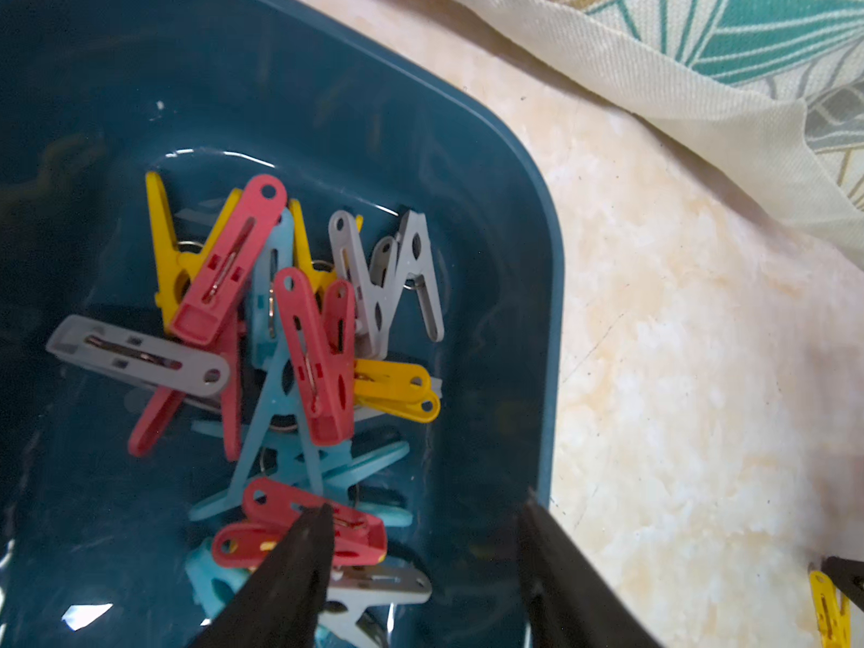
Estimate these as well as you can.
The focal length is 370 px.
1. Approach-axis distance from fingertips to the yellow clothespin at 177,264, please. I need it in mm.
59
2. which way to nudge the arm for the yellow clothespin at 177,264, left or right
left
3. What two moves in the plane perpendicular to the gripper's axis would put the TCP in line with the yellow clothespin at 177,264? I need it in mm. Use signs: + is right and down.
(-85, -47)
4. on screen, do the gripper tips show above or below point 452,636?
Above
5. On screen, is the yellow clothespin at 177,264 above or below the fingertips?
Above
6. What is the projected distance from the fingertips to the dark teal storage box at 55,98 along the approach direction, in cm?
4.9
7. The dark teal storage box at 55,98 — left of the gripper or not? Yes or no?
Yes
